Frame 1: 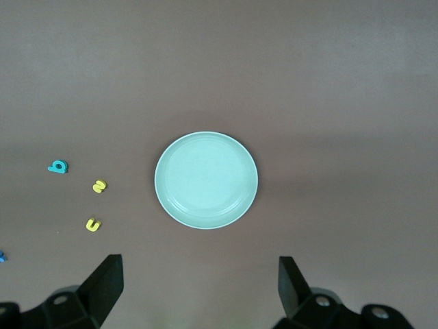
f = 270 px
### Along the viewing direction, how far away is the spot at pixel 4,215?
53.8 cm

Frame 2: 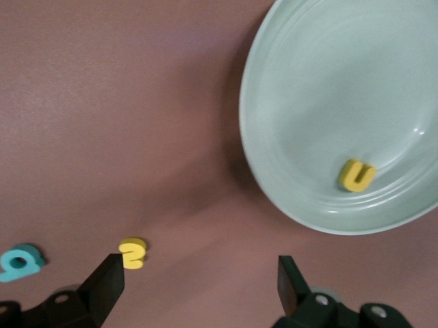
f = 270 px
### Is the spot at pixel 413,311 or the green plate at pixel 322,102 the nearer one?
the green plate at pixel 322,102

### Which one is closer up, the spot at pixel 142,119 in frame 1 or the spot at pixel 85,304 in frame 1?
the spot at pixel 85,304 in frame 1

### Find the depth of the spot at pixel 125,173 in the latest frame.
19.5 cm

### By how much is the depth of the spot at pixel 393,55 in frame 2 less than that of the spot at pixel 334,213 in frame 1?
37.4 cm

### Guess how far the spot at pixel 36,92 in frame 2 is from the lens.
17.0 cm

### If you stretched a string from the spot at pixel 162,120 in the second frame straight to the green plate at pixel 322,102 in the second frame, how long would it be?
11.5 cm

